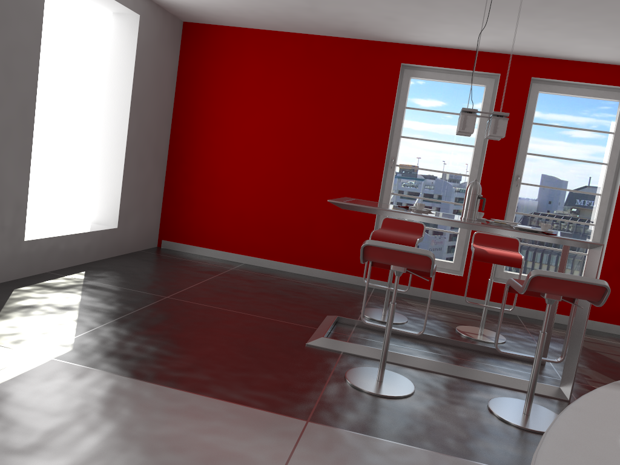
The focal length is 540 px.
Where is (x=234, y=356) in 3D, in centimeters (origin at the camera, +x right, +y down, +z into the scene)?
(-46, 75, 326)

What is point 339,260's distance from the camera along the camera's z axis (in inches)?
233

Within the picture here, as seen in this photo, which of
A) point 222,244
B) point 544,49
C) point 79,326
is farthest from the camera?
point 222,244

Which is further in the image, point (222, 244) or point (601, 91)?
point (222, 244)

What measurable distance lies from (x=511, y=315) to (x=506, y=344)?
1.21 m

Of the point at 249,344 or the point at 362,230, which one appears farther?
the point at 362,230

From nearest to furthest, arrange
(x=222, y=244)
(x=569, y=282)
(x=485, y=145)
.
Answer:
(x=569, y=282) → (x=485, y=145) → (x=222, y=244)

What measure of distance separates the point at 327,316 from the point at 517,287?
6.04ft

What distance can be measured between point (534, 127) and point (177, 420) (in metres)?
4.66

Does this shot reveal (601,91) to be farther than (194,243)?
No

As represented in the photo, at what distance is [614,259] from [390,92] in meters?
2.81

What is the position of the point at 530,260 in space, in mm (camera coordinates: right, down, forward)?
(2307, 295, 5628)

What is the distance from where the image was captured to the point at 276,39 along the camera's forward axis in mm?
5859

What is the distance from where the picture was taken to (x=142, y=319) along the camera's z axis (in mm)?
3672

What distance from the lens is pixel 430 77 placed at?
566 cm

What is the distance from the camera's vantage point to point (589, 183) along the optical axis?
544cm

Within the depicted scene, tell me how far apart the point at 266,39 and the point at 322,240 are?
229 centimetres

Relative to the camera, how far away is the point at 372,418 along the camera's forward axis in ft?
8.87

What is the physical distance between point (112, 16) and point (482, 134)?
3.91 m

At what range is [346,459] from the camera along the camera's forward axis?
2.27 meters

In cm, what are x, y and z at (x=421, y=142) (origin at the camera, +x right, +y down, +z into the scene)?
(119, -96, 576)

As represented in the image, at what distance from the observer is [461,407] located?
3004mm

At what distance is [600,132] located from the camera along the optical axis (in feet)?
17.6
